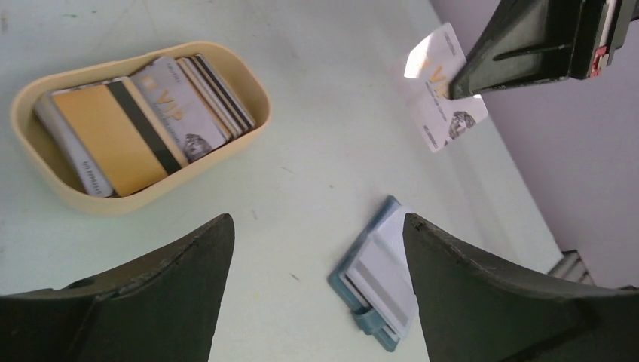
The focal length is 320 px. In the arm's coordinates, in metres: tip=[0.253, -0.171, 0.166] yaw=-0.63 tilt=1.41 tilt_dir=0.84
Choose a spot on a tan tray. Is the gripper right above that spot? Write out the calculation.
Tan tray: pixel (47, 158)
Spot straight below the gripper: (215, 281)
Offset right in the picture: about -0.129 m
Offset up in the picture: about 0.060 m
Picture right, in the arm's axes = (cos(yaw), sin(yaw)) = (cos(-0.63), sin(-0.63)) = (0.808, -0.589)
Picture up, in the arm's axes = (-sin(yaw), cos(yaw)) = (0.589, 0.808)
Move = offset right * picture right + offset up * picture up = -0.129 * (0.808, -0.589) + 0.060 * (0.589, 0.808) = (-0.069, 0.124) m
New position = tip + move = (0.253, -0.171) + (-0.069, 0.124) = (0.184, -0.047) m
Distance to move = sqrt((-0.069)^2 + 0.124^2) = 0.142 m
Lined up (within 0.02 m)? 0.142 >= 0.02, so no
